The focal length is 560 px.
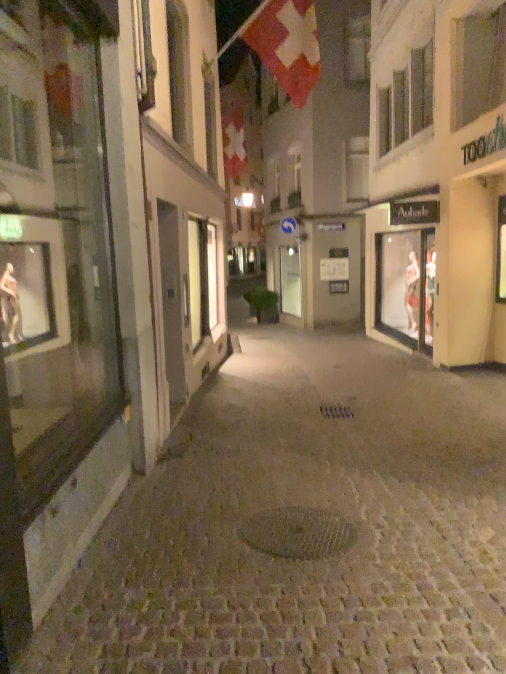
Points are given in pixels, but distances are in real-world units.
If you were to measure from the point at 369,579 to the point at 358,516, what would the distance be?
0.77 metres

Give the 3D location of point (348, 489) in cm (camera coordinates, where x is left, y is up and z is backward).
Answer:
(-68, -114, -402)

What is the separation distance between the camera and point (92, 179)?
156 inches

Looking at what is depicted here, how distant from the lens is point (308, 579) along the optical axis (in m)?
2.83

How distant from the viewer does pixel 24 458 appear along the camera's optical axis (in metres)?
2.74

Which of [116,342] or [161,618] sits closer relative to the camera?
[161,618]

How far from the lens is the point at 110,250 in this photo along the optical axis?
13.6 feet

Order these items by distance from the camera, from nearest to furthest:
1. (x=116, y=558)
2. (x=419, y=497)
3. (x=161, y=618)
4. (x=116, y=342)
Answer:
(x=161, y=618), (x=116, y=558), (x=419, y=497), (x=116, y=342)

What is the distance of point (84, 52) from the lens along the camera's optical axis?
153 inches

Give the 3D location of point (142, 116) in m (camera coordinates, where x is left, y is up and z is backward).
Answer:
(0.88, 1.72, -4.53)

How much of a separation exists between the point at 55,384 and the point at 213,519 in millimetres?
1598

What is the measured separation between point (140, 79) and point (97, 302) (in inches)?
73.1

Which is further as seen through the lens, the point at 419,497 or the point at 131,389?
the point at 131,389

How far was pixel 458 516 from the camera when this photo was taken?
3.55 meters

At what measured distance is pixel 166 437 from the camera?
4.93 m

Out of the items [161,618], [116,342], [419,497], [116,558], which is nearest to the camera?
[161,618]

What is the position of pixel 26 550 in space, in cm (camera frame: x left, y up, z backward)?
(103, -100, -256)

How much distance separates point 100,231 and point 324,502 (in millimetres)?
2464

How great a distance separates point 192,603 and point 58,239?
7.37 feet

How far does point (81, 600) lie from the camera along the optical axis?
263 centimetres

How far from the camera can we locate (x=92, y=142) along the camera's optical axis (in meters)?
3.95

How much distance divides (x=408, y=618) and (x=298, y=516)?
45.8 inches
